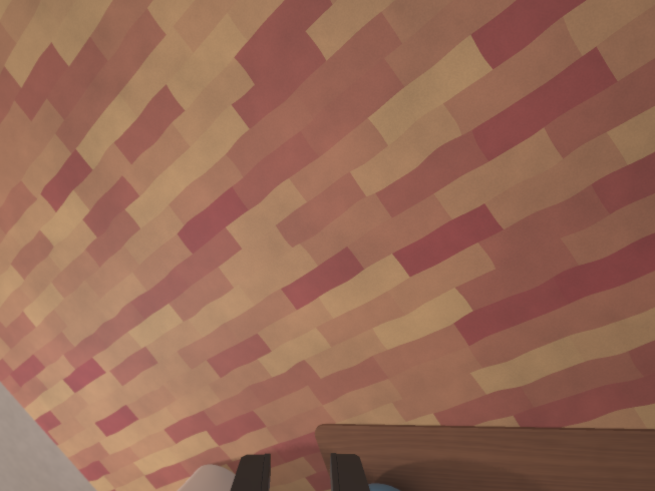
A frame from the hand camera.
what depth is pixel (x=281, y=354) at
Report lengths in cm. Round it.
32 centimetres.

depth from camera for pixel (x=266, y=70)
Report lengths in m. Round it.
0.25 metres.

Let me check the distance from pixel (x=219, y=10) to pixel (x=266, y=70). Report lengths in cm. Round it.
4 centimetres.

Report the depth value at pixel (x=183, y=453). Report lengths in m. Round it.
0.40 metres.

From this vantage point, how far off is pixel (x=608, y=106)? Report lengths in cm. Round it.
20 centimetres.

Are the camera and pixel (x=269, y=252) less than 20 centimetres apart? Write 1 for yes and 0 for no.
0

